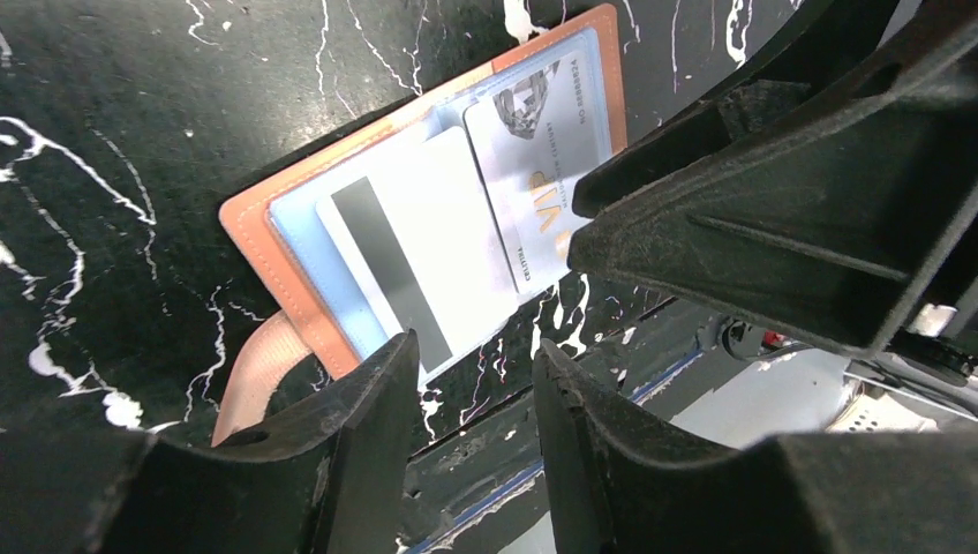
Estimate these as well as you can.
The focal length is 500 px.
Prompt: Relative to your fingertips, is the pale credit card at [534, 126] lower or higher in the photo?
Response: The pale credit card at [534, 126] is higher in the photo.

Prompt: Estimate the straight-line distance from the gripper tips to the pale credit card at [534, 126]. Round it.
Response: That's about 8 cm.

